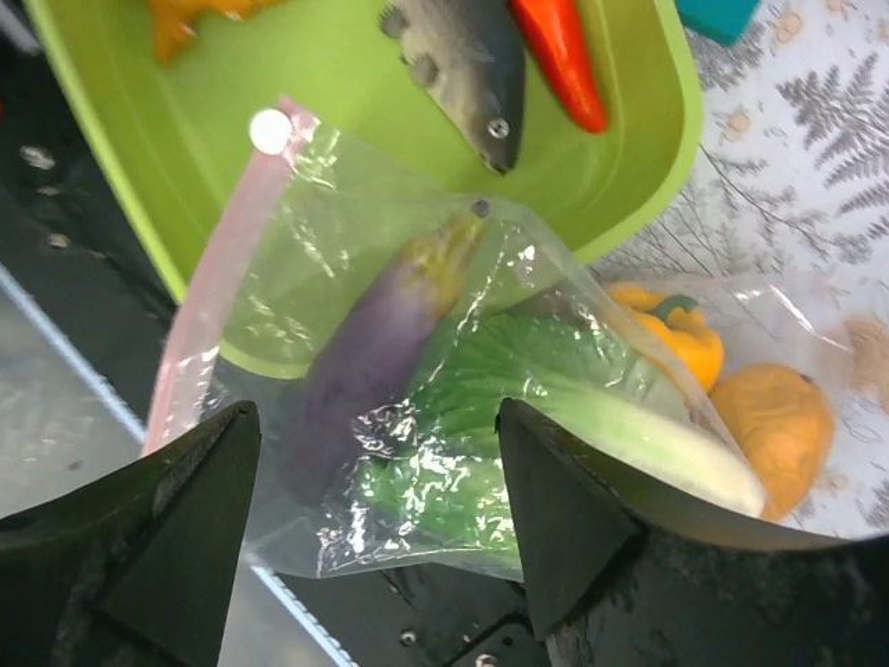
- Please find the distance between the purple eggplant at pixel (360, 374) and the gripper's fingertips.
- 91 mm
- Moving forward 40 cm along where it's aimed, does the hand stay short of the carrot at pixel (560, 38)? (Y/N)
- N
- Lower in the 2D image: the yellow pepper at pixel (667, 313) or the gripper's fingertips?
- The gripper's fingertips
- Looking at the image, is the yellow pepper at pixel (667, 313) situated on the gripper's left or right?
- Right
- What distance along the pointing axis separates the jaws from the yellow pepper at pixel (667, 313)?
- 126 mm
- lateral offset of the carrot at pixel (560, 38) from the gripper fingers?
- 98 mm right
